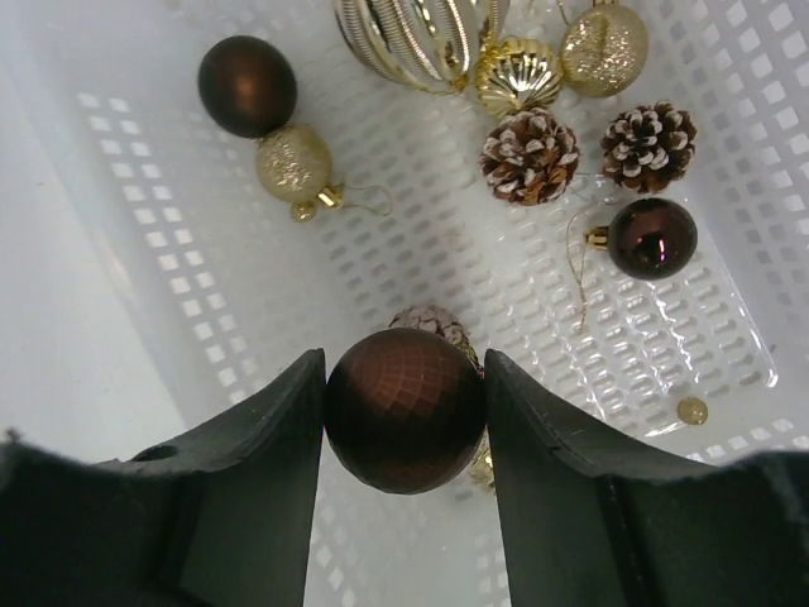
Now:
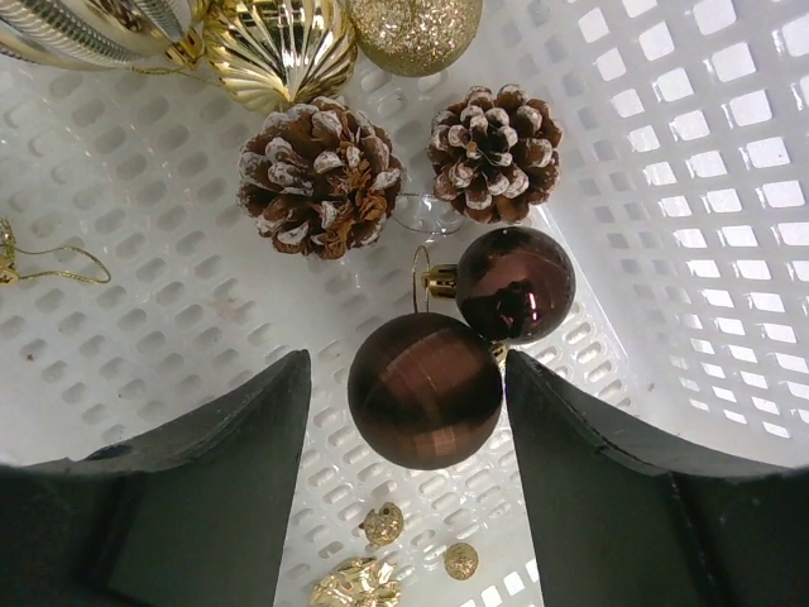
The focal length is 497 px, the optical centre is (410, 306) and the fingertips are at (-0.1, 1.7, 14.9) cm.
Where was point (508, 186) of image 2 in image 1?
[652, 158]
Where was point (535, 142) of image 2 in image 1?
[675, 133]
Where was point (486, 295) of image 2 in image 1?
[628, 240]
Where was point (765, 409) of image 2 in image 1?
out of view
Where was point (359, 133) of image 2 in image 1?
[556, 130]
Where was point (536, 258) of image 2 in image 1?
[668, 215]
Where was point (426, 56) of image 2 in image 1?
[605, 83]
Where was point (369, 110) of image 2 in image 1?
[566, 120]
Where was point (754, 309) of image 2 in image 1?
out of view
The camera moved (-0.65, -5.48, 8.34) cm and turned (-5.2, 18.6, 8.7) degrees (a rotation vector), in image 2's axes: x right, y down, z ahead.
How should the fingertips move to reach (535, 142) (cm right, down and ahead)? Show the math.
Match in image 1: (675, 133)
Lens distortion: too large to triangulate
Estimated depth ≈ 13.4 cm
Right of the camera = (x − centre x) × depth / focal length = (535 − 410) × 13.4 / 497 = 3.4 cm
Down from the camera = (y − centre y) × depth / focal length = (142 − 306) × 13.4 / 497 = -4.4 cm
Offset = (right, down, depth) − fingertips = (3.4, -4.4, 13.4) − (-0.1, 1.7, 14.9) = (3.5, -6.1, -1.5) cm
If I closed now, would that point be between the fingertips? no
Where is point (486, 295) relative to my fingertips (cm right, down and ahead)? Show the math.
Match in image 1: (628, 240)
Lens distortion: small
Without the rotation = (628, 240) rotated by (5.2, -18.6, -8.7) degrees = (442, 182)
Parallax in y = 182 − 295 = -113 px
Pixels from centre = 182 − 306 = -124 px
Depth = (focal length × move down − pixels from centre × move ahead) / parallax = (497 × (-5.48) − (-124) × 8.34) / (-113) = (-2723.56 − (-1034.16)) / (-113) = -1689.4 / (-113) = 15.0 cm
Right of the camera = (x − centre x) × depth / focal length = (486 − 410) × 15.0 / 497 = 2.3 cm
Down from the camera = (y − centre y) × depth / focal length = (295 − 306) × 15.0 / 497 = -0.3 cm
Offset = (right, down, depth) − fingertips = (2.3, -0.3, 15.0) − (-0.1, 1.7, 14.9) = (2.4, -2.0, 0.1) cm
If I closed now, would that point be between the fingertips? no
